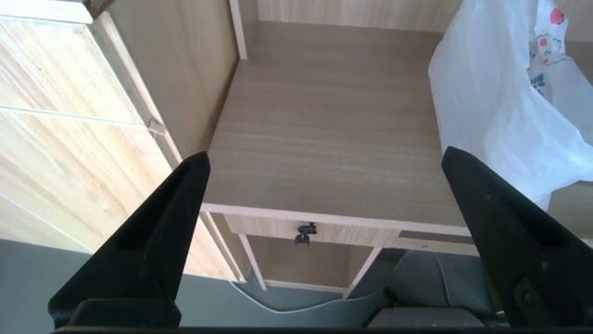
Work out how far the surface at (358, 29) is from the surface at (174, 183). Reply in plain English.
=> The actual distance between the surface at (358, 29) and the surface at (174, 183) is close to 26.1 in.
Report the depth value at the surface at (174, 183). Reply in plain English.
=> The camera sees the surface at (174, 183) at a depth of 4.1 in.
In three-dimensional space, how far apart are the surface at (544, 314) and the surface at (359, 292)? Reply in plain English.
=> The estimated distance from the surface at (359, 292) to the surface at (544, 314) is 39.8 in.
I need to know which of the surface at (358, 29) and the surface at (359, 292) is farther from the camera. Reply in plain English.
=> Of the two, the surface at (358, 29) and the surface at (359, 292), the farther is the surface at (359, 292).
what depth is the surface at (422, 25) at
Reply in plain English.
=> Judging by eye, the surface at (422, 25) is 25.2 in from the camera.
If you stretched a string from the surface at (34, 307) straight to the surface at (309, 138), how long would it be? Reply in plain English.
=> A string stretched from the surface at (34, 307) to the surface at (309, 138) would measure 45.1 in.
